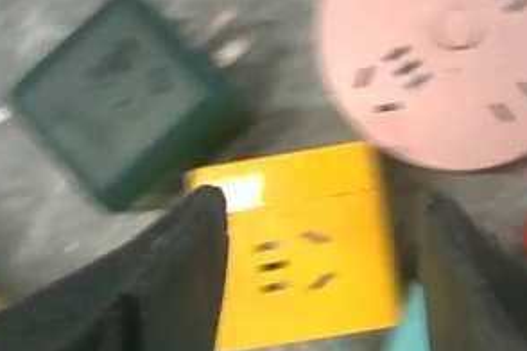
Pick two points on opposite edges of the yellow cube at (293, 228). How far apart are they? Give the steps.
Actual span ≈ 5.8 cm
Endpoints: (281, 154), (311, 340)
Apparent span = √((311 - 281)² + (340 - 154)²) = 188 px
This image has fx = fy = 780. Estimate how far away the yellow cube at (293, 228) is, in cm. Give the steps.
Depth = focal length × actual span / apparent span = 780 × 5.8 / 188 = 24.1 cm
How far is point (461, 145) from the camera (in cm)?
27.3
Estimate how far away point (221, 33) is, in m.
0.311
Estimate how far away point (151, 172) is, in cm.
25.3
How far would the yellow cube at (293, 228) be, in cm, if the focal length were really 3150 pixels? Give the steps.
Depth = focal length × actual span / apparent span = 3150 × 5.8 / 188 = 97.2 cm
